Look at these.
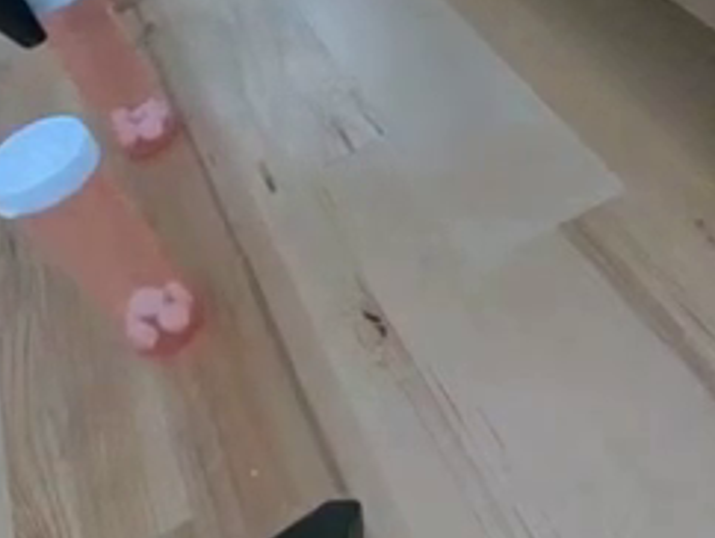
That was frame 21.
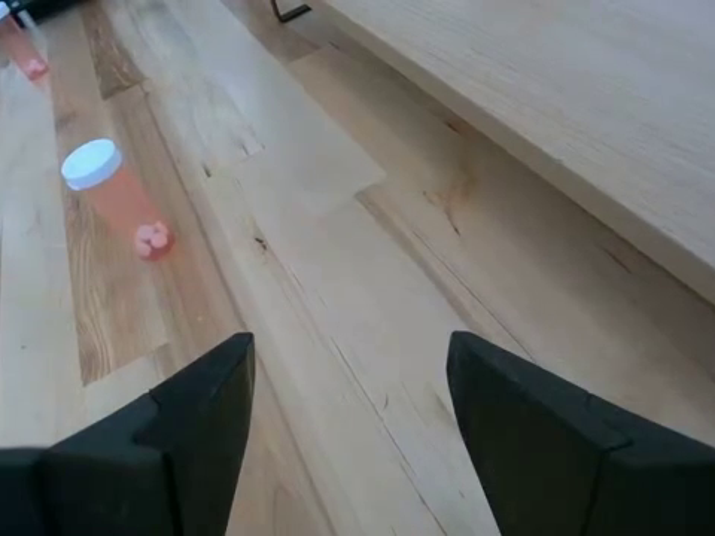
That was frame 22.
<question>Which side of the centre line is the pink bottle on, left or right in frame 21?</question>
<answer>left</answer>
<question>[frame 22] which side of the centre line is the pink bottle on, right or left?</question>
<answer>left</answer>
